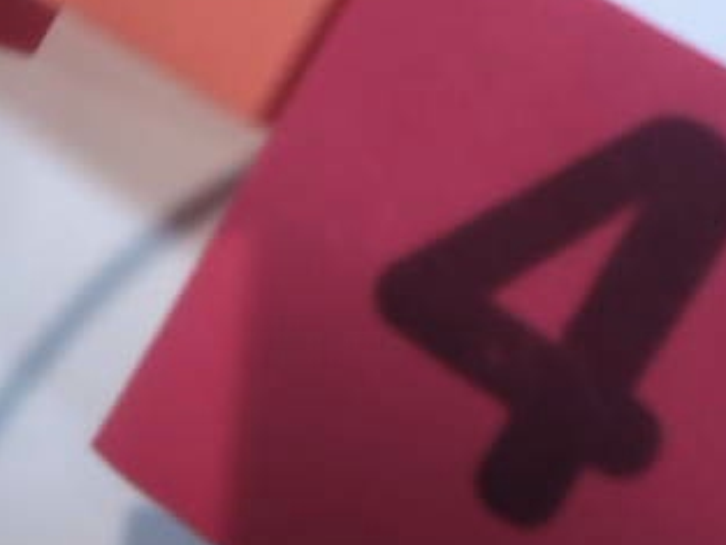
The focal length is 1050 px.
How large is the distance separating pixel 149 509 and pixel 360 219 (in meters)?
0.076

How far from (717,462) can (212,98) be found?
0.046 meters

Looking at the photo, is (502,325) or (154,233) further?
(154,233)

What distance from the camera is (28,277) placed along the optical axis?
14.5 cm

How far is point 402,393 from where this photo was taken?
3.06 inches

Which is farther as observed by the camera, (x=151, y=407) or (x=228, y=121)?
(x=228, y=121)

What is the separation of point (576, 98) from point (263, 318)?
1.13 inches

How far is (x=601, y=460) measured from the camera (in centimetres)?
7.3

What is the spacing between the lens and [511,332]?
0.075 meters

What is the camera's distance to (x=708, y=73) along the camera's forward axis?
70 mm

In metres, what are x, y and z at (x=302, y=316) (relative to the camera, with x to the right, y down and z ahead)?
(-0.004, 0.003, 0.080)

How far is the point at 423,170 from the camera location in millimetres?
77

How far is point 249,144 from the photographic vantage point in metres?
0.136

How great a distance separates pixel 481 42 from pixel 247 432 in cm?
3.4

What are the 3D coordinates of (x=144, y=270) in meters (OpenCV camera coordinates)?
(-0.028, 0.000, 0.141)

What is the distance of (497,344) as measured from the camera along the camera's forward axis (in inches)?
2.97

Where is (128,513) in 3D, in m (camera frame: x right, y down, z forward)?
(-0.030, 0.031, 0.143)

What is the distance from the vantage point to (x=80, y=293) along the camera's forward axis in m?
0.143

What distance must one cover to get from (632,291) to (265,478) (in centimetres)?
3.1

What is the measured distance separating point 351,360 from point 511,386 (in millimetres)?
12
